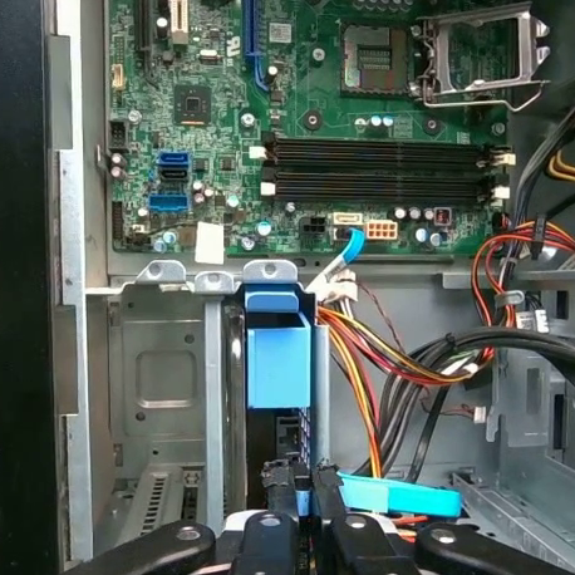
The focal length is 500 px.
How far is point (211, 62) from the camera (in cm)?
29.3
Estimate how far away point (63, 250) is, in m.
0.142
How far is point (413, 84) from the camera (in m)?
0.305
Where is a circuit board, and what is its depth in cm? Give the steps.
Location: (201, 88)
Edge pixels: (108, 128), (505, 128)
Span in pixels = 505 - 108 = 397 px
Actual span ≈ 24.4 cm
Distance = focal length · actual span / span in pixels = 500 · 24.4 / 397 = 30.7 cm
